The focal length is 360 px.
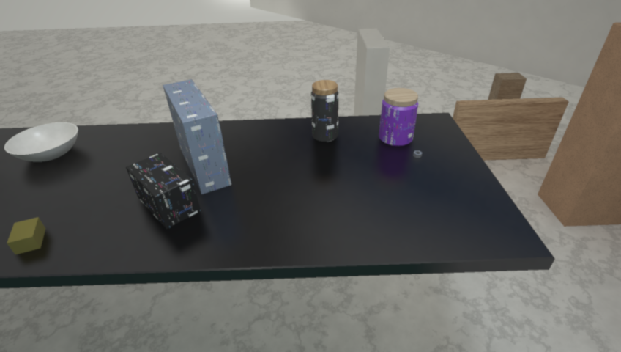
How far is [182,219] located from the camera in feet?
2.144

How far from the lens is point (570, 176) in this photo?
1.548 m

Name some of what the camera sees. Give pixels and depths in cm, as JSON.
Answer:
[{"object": "jar", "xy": [398, 116], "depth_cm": 78.8}, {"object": "box", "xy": [164, 189], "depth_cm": 60.9}, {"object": "bowl", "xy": [42, 141], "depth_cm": 87.7}]

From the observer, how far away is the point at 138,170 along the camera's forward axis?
65.6cm

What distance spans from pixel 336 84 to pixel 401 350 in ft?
2.922

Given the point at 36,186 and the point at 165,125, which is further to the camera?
the point at 165,125

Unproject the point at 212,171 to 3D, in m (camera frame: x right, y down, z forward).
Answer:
(-0.189, -0.009, 0.698)

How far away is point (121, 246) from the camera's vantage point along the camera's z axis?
1.992ft

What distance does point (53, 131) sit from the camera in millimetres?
888

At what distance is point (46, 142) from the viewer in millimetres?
879

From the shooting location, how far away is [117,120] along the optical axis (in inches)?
100.97

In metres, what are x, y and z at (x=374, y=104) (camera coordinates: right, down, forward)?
(0.346, -0.385, 1.950)

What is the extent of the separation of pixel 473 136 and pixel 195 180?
164.4cm

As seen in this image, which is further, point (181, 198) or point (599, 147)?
point (599, 147)

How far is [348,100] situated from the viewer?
273.0 centimetres

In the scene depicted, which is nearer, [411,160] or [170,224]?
[170,224]

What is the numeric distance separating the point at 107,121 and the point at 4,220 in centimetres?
213.5

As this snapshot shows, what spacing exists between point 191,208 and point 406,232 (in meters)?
0.383
